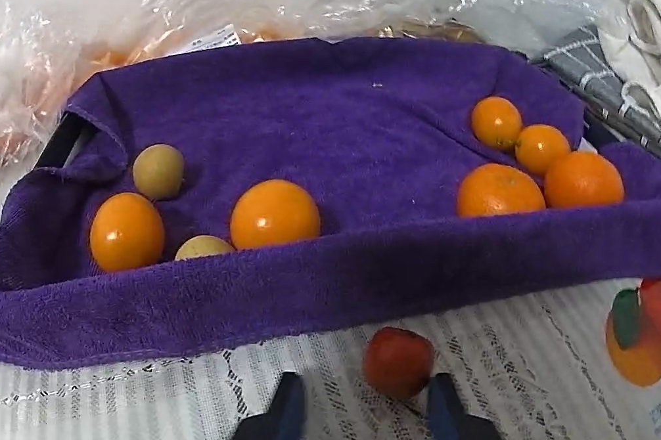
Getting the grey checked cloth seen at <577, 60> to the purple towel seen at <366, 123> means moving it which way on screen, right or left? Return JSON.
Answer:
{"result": "left"}
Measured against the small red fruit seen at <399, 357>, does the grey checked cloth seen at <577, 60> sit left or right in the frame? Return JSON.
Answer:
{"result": "right"}
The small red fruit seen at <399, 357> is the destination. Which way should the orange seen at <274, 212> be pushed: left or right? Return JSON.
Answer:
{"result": "right"}
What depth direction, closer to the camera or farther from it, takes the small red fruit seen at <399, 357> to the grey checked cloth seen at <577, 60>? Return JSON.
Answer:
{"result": "farther"}
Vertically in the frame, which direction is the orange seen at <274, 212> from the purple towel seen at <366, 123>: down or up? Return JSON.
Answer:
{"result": "down"}
